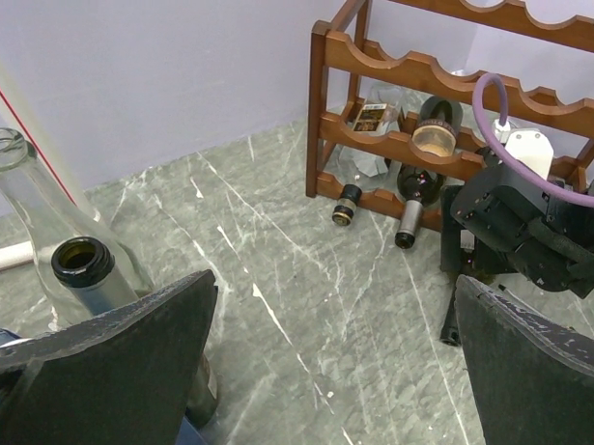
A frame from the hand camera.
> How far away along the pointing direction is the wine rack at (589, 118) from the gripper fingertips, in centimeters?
~29.3 cm
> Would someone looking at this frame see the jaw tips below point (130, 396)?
No
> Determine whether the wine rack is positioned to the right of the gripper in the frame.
Yes
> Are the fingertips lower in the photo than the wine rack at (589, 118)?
Yes
